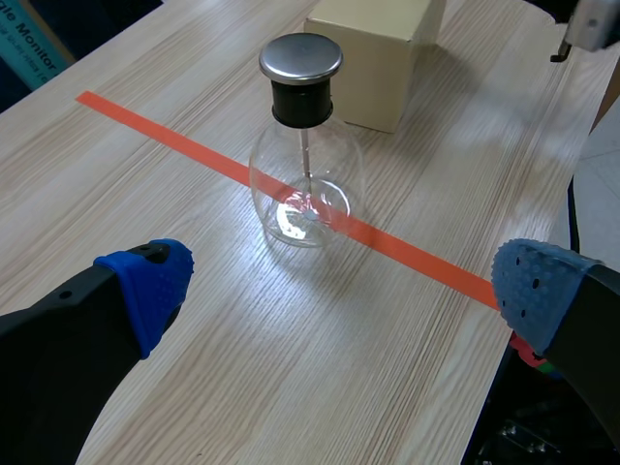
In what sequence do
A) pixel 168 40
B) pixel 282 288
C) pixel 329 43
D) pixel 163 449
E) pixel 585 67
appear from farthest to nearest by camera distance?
1. pixel 168 40
2. pixel 585 67
3. pixel 282 288
4. pixel 163 449
5. pixel 329 43

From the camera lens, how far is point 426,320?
0.959 ft

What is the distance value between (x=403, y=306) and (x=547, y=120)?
0.264m

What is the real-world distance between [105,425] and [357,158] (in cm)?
26.8

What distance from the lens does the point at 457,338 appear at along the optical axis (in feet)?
0.929

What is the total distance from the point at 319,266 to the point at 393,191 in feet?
0.342

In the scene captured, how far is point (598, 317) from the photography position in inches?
2.94

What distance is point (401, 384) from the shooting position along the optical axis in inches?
10.63

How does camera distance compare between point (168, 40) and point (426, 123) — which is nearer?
point (426, 123)

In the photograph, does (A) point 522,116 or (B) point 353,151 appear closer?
(B) point 353,151

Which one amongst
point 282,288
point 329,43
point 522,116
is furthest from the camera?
point 522,116

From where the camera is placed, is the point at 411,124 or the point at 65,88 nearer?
the point at 411,124

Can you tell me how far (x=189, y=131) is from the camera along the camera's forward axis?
0.417 m

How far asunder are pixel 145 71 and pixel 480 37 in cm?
42.3

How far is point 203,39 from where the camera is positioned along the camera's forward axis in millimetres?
507

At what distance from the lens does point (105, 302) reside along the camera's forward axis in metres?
0.079

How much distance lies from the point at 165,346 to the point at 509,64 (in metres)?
0.473

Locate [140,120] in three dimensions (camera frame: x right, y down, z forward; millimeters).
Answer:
(-196, -137, 431)

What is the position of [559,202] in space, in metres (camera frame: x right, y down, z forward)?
(0.221, -0.034, 0.339)

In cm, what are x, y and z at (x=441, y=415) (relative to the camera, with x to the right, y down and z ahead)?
(8.7, 11.9, 25.8)

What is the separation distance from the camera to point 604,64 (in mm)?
431

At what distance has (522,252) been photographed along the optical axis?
0.094m

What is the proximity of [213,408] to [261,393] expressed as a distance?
35 mm
